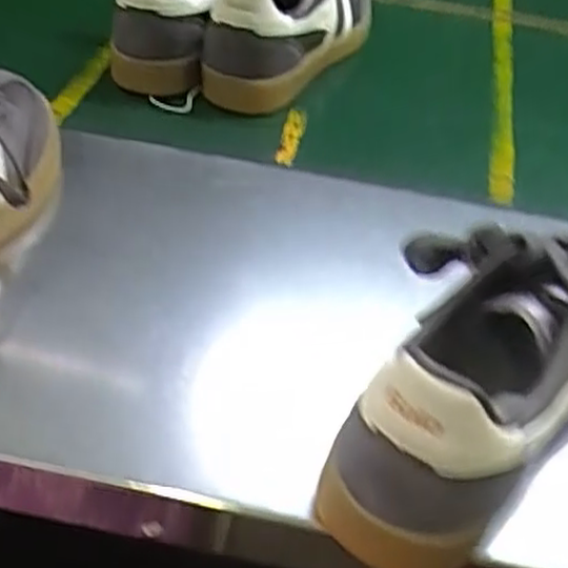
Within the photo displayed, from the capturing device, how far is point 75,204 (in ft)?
1.908

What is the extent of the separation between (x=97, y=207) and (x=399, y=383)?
37.0 cm

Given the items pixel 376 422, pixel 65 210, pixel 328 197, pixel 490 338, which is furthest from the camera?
pixel 65 210

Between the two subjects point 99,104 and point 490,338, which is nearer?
point 490,338

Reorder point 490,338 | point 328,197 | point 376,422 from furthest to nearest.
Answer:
point 328,197 > point 490,338 > point 376,422

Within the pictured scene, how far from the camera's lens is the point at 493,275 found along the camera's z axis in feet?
1.080

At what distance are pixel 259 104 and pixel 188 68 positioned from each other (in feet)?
0.214

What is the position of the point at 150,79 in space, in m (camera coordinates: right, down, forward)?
(-0.107, -0.164, 0.631)

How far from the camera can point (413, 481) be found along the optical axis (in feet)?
0.910

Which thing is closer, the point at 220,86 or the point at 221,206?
the point at 221,206

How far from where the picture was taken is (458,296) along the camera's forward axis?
33.4 centimetres

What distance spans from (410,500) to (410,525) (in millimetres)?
14

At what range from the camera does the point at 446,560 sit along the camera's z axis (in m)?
0.301

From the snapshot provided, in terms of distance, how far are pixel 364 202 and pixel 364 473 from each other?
9.80 inches

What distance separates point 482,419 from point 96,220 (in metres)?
0.400

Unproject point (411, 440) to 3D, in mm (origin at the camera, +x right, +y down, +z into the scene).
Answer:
(44, 54, 270)

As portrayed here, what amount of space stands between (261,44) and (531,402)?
1.333 ft

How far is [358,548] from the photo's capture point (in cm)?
31.3

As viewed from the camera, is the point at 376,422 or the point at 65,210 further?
the point at 65,210

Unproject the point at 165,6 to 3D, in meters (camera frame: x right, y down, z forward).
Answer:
(-0.088, -0.205, 0.585)

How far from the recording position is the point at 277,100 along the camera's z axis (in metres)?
0.612

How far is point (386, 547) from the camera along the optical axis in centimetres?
30.1

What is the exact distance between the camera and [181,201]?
550 mm
